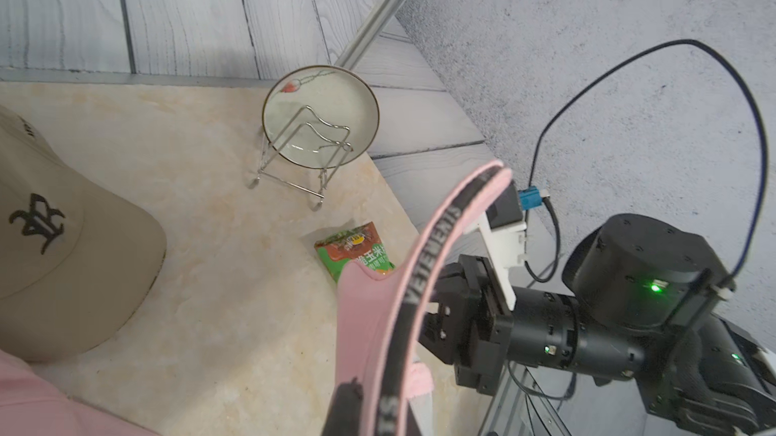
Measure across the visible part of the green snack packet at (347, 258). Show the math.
True span ≈ 10.1 cm
Edges: (326, 268), (382, 244)
Span in pixels = √((382 - 326)² + (268 - 244)²) = 61 px
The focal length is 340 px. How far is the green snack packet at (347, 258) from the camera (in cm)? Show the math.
Depth = focal length · true span / span in pixels = 340 · 10.1 / 61 = 56.3 cm
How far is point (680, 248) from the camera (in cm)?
21.6
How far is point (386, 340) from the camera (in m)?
0.068
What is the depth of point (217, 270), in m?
0.422
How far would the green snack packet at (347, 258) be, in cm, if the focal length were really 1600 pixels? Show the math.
Depth = focal length · true span / span in pixels = 1600 · 10.1 / 61 = 264.9 cm
